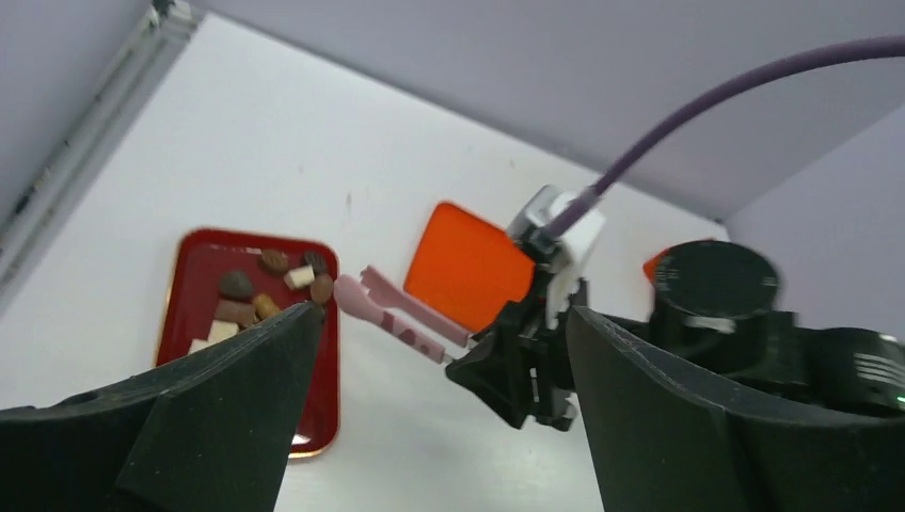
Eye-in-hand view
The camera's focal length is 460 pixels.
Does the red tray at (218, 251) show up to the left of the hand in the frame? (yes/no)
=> yes
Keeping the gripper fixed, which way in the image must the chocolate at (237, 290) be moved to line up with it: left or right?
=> right
